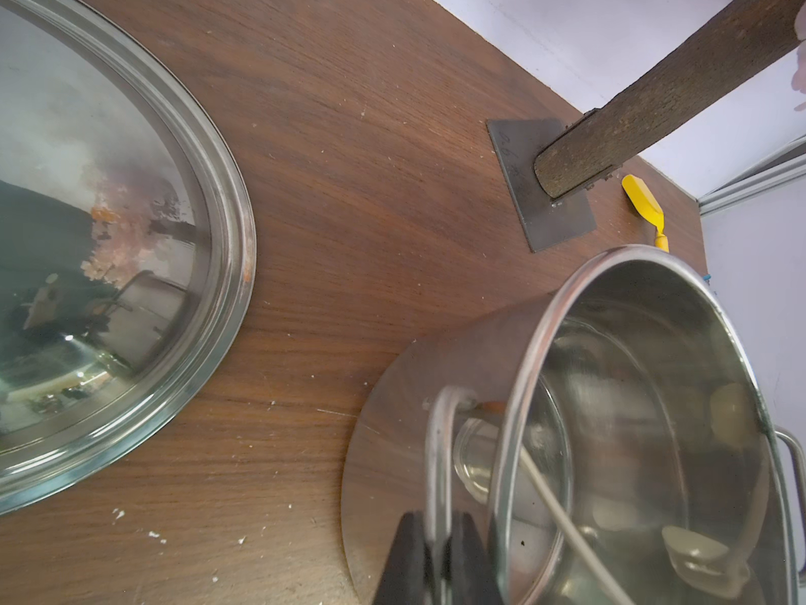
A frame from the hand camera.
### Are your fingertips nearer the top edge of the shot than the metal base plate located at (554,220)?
no

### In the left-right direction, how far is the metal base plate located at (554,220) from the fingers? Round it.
15 centimeters to the right

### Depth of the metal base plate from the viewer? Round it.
approx. 42 centimeters

